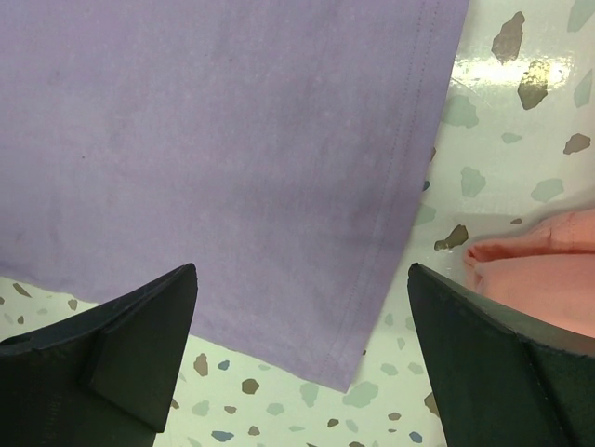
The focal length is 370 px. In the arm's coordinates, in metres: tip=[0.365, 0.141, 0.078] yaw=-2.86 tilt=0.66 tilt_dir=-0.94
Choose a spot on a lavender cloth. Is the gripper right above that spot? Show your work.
Lavender cloth: pixel (246, 140)
Going straight down, the gripper lands at: (332, 231)
Gap right in the image ≈ -0.050 m
Gap up in the image ≈ 0.051 m
Image right, in the arm's axes = (cos(yaw), sin(yaw)) = (cos(-2.86), sin(-2.86)) = (-0.961, -0.278)
Image up, in the arm's axes = (-sin(yaw), cos(yaw)) = (0.278, -0.961)
Move = gap right × image right + gap up × image up = -0.050 × (-0.961, -0.278) + 0.051 × (0.278, -0.961) = (0.062, -0.035) m
Target = tip + move = (0.365, 0.141) + (0.062, -0.035) = (0.427, 0.106) m
Distance to move = √(0.062² + (-0.035)²) = 0.071 m
Lined up (within 0.02 m)? 0.071 ≥ 0.02, so no
